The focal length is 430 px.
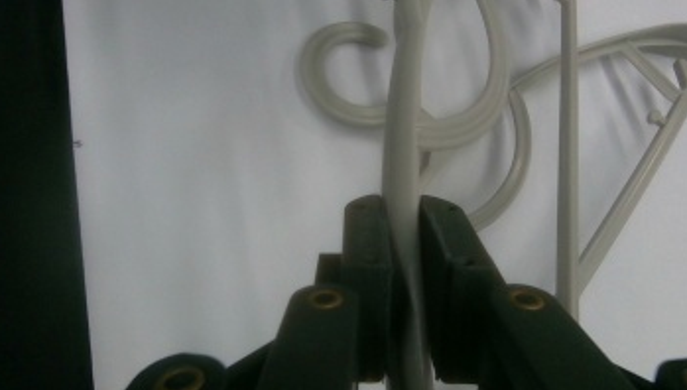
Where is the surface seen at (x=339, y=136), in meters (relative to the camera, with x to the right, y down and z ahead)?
(-0.002, -0.030, 0.220)

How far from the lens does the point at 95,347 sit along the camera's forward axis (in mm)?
172

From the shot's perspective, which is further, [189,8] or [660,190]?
[660,190]

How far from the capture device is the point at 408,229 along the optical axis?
0.092 m

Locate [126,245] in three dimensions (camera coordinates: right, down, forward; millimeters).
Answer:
(-91, 21, 184)

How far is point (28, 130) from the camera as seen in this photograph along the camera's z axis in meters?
0.182

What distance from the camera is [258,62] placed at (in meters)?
0.218

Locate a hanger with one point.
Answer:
(406,113)

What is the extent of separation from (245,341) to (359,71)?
14.7cm

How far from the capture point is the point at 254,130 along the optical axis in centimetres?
20.9

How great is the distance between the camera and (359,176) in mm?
218

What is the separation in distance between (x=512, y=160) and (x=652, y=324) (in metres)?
0.135

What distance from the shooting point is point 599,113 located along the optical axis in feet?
0.891

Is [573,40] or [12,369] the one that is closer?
[12,369]

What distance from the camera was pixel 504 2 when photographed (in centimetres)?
27.0

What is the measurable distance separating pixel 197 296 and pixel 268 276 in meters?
0.031

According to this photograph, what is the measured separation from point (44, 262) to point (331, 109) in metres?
0.138

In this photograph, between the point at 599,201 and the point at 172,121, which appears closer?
the point at 172,121
